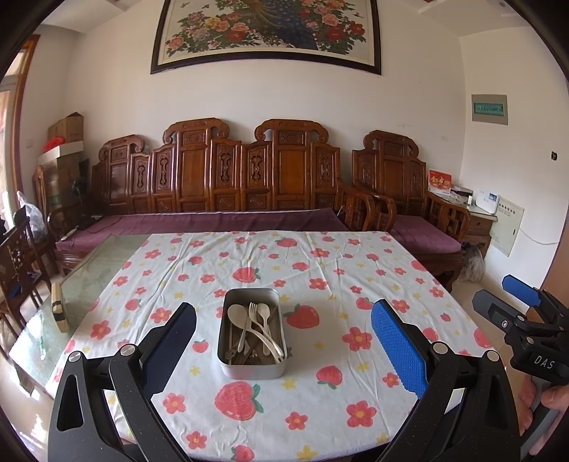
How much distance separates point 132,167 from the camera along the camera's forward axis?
53.38 inches

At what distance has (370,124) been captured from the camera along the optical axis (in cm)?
141.9

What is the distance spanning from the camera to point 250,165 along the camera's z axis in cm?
144.2

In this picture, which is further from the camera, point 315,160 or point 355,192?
point 315,160

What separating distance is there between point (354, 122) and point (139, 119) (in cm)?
168.4

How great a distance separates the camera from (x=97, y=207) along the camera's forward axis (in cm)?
137.1

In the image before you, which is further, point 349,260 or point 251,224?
point 251,224

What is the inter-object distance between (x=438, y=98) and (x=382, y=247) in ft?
5.667

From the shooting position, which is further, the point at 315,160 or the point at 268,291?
the point at 315,160

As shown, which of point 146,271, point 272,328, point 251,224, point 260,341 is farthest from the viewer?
point 251,224

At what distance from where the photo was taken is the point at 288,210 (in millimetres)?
1510

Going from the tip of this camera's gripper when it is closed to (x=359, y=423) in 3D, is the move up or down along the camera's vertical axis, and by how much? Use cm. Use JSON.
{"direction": "down", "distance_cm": 26.5}

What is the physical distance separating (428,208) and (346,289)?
143.0 centimetres

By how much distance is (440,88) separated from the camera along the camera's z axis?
48.86 inches

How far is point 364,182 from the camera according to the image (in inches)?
59.68

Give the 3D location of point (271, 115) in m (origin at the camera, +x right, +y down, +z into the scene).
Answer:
(-0.088, -0.902, 1.370)

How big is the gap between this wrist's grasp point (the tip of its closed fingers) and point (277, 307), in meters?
0.360

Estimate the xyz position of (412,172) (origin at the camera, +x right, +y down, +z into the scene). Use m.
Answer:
(1.047, -0.566, 1.506)

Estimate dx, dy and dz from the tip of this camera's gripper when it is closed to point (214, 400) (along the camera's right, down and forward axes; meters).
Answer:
(-0.120, 0.238, 0.159)

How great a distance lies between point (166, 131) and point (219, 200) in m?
0.693

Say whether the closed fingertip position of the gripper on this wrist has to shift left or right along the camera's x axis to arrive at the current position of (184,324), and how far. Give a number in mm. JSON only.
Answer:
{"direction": "left", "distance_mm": 50}

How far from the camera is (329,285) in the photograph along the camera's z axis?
0.602 meters

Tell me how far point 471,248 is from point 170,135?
2553mm

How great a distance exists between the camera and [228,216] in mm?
1377

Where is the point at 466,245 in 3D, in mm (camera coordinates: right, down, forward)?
(1459, 24, 1309)

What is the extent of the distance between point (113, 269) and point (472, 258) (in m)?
2.342

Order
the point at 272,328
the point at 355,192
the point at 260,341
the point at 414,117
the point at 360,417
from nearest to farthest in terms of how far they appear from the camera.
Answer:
the point at 360,417 → the point at 260,341 → the point at 272,328 → the point at 355,192 → the point at 414,117
